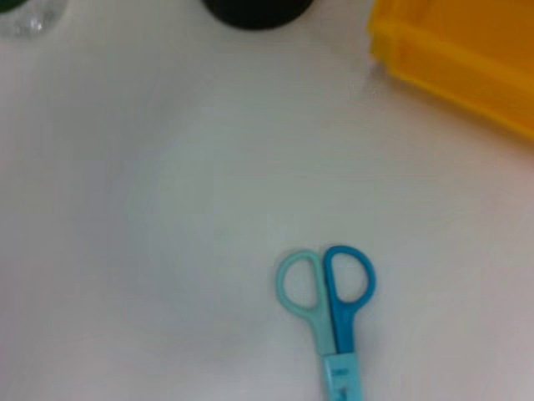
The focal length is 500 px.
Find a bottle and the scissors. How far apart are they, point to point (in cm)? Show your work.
Bottle: pixel (25, 18), depth: about 32.4 cm
Scissors: pixel (330, 317), depth: about 26.3 cm
Gap across the image: about 25.7 cm
Depth gap = 32.4 - 26.3 = 6.1 cm
Distance = sqrt(gap across the image^2 + depth gap^2) = sqrt(25.7^2 + 6.1^2) = 26.4 cm
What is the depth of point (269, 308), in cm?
27.0
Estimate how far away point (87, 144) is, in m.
0.306
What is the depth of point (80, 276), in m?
0.283
